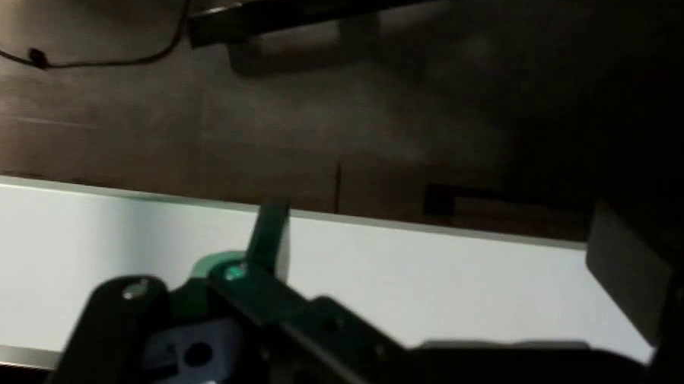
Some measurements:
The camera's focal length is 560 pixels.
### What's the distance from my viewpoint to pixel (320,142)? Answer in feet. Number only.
4.4

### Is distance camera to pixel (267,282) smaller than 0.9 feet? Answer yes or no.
Yes

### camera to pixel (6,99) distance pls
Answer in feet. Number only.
4.4

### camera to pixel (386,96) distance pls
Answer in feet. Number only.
4.4

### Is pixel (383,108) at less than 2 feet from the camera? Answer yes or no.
No

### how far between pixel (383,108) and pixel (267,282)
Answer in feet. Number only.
4.1

